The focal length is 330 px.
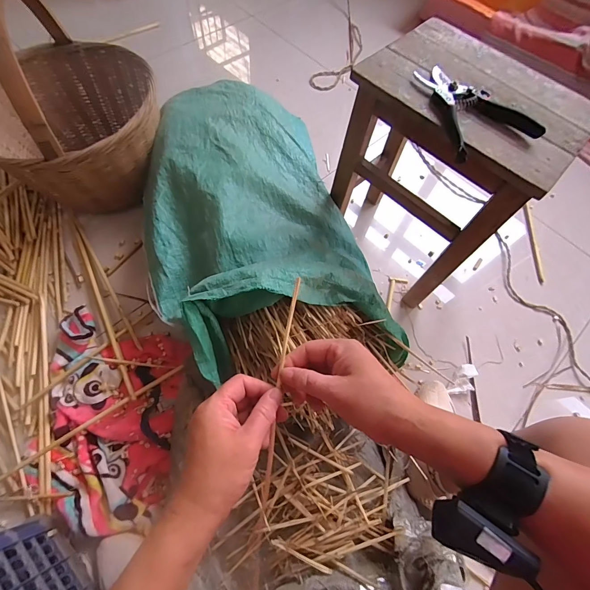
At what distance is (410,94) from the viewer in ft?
1.712

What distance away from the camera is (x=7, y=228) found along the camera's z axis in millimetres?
861

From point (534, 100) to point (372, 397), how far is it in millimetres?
586

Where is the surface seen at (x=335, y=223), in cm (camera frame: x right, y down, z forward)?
(9.1, -15.9, 74.4)

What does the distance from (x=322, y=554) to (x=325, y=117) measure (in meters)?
1.196

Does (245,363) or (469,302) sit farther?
(469,302)

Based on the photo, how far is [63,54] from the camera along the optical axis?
0.856 metres

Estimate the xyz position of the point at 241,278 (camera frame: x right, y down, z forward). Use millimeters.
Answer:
(-86, -26, 535)

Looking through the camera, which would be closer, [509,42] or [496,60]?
[496,60]

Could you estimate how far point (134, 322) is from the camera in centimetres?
77.0

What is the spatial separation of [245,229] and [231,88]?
1.475ft

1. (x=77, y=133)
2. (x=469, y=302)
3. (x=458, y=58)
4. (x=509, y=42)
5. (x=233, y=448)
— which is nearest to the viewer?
(x=233, y=448)

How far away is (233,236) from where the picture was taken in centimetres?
63.4

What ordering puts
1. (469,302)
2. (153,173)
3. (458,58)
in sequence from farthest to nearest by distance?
(469,302) > (153,173) > (458,58)

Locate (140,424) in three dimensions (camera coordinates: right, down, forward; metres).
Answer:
(-0.312, 0.262, 0.671)

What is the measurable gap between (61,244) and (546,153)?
1.044 meters

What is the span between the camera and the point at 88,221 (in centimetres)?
89.8

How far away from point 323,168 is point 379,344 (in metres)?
0.659

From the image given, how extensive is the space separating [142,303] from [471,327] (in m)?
0.820

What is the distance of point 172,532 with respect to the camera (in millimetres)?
242

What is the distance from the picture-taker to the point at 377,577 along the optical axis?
55.5 cm

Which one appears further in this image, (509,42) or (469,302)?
(509,42)

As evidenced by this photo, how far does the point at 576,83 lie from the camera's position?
1249mm
